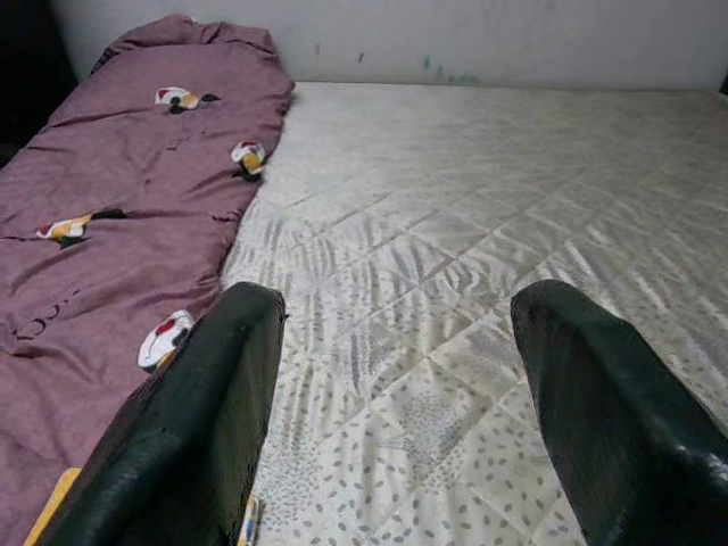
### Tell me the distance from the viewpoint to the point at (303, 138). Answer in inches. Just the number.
38.1

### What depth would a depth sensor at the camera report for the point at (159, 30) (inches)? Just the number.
44.1

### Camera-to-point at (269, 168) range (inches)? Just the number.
34.1

